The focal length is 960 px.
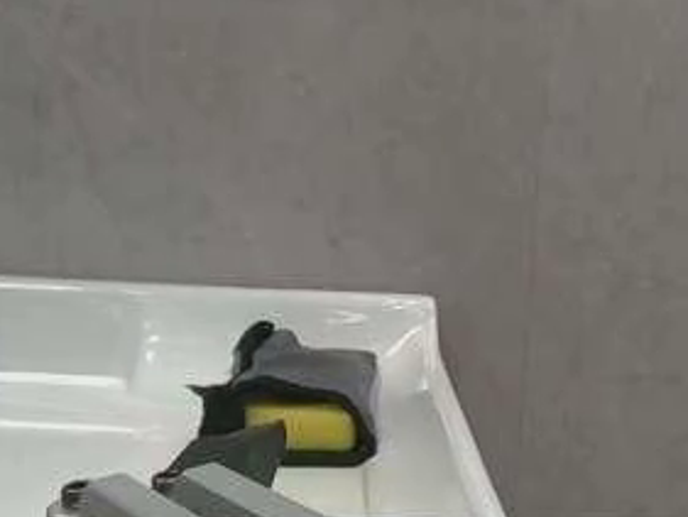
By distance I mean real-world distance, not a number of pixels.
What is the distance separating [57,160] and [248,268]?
6.36 inches

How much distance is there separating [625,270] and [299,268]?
0.26m

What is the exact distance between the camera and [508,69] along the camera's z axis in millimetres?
734

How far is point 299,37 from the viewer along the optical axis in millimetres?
729

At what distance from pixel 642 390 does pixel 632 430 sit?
0.112ft

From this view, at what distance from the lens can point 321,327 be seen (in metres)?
0.73

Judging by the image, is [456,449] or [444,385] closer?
[456,449]

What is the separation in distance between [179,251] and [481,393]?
262mm

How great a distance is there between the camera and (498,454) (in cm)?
78.0

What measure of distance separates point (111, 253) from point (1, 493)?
195mm

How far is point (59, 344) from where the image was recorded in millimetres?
730

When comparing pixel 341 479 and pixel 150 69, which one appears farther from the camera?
pixel 150 69

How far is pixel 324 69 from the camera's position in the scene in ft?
2.40

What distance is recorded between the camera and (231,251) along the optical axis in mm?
752

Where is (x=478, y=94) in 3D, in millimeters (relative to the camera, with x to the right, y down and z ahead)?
(105, -129, 737)

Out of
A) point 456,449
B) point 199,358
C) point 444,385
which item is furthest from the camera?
point 199,358

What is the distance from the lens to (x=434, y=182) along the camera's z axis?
746 mm

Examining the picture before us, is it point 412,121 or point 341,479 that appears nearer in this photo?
point 341,479

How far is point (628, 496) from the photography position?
0.78m

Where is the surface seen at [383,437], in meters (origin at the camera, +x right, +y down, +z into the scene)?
(0.024, 0.107, 0.579)

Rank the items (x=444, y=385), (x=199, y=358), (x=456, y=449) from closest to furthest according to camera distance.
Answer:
(x=456, y=449) < (x=444, y=385) < (x=199, y=358)

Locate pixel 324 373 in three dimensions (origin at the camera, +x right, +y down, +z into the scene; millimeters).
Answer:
(-11, 70, 595)
